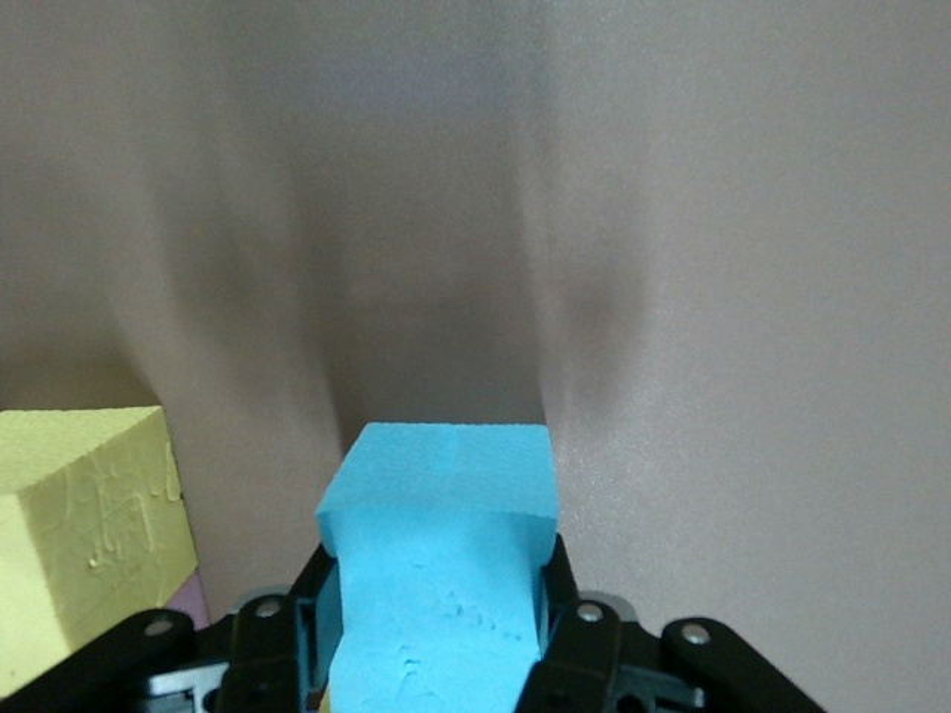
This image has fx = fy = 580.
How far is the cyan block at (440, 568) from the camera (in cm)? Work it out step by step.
Physical span ≈ 4.7 cm
Edge pixels: (341, 568), (540, 568)
Span in pixels = 540 − 341 = 199 px
Distance = focal length × physical span ÷ span in pixels = 580 × 4.7 ÷ 199 = 13.7 cm
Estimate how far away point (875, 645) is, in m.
0.20
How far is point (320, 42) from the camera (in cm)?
15.7
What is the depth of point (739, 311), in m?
0.17
